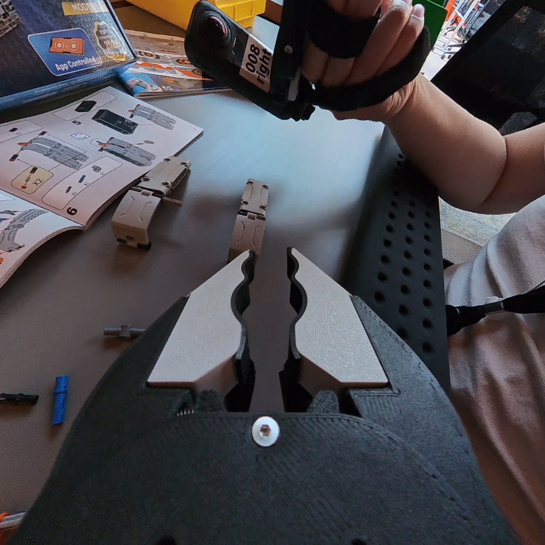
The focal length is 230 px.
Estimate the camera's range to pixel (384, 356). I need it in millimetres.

Pixel (384, 356) sits 71 millimetres from the camera.

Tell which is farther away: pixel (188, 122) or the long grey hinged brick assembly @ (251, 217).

For pixel (188, 122) versus the long grey hinged brick assembly @ (251, 217), the deeper object is pixel (188, 122).

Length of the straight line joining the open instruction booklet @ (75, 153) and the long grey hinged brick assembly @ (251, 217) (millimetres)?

The estimated distance from the long grey hinged brick assembly @ (251, 217) to the open instruction booklet @ (75, 153) is 172 millimetres.

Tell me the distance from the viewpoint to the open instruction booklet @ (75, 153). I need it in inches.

From where the picture was taken, the open instruction booklet @ (75, 153) is about 8.1 inches away.

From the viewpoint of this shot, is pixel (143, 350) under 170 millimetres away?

yep

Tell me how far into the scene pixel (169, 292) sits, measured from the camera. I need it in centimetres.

Seen from the camera, pixel (169, 292) lies at a depth of 17.3 centimetres.

